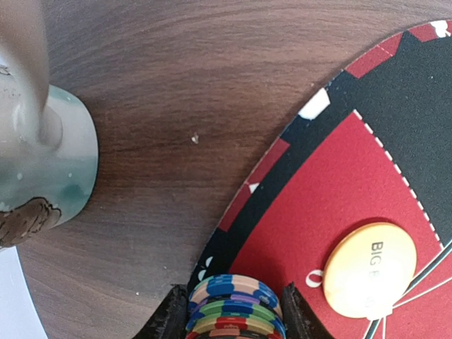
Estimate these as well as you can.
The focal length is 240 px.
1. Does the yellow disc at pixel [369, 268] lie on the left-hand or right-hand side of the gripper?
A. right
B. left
A
